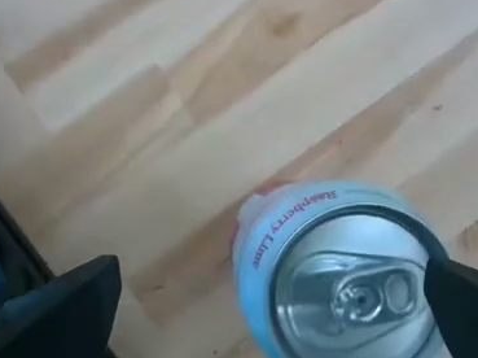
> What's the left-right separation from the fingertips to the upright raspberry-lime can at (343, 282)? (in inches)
0.9 inches to the right
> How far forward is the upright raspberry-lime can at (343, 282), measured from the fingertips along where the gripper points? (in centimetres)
1.2 centimetres
